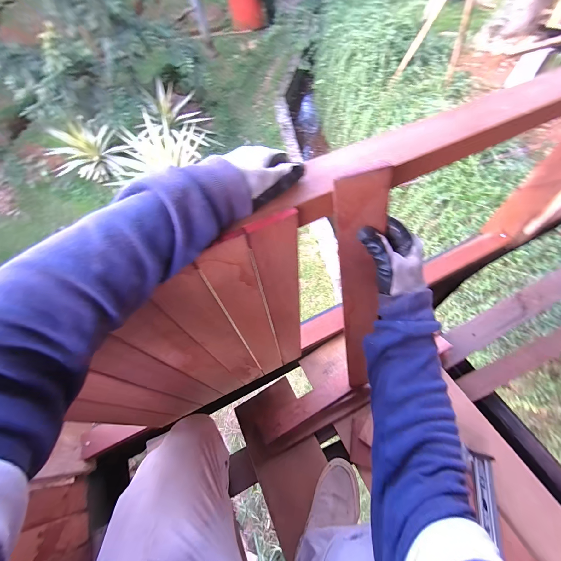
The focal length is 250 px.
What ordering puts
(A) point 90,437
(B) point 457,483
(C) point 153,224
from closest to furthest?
(C) point 153,224 → (B) point 457,483 → (A) point 90,437

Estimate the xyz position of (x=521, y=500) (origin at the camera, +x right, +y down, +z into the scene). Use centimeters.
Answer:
(60.4, 55.0, 62.7)

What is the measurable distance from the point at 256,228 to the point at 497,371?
3.206ft

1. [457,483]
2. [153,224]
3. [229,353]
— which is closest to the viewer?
[153,224]

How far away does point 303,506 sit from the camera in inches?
25.25

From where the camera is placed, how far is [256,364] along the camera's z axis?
68.8 centimetres

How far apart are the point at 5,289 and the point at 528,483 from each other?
1061 mm

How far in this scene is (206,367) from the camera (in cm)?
55.3

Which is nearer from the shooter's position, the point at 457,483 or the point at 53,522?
the point at 457,483

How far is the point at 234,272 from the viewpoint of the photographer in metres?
0.332

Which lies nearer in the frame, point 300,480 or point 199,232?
point 199,232

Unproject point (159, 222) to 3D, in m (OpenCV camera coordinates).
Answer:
(-0.109, -0.053, 0.226)

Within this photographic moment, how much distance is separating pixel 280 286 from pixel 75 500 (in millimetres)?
784

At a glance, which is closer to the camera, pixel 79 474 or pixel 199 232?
pixel 199 232

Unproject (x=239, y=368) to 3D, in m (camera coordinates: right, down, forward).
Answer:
(-0.107, 0.229, 0.652)

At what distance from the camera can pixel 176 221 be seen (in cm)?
22.9

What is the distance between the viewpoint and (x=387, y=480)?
0.297 metres

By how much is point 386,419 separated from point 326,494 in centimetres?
43.5

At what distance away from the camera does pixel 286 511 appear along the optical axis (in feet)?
2.081

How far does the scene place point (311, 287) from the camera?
0.861 meters

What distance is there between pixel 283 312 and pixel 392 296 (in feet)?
0.723

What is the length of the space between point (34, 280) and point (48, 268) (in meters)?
0.012

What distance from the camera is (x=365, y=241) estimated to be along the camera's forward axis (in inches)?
12.98
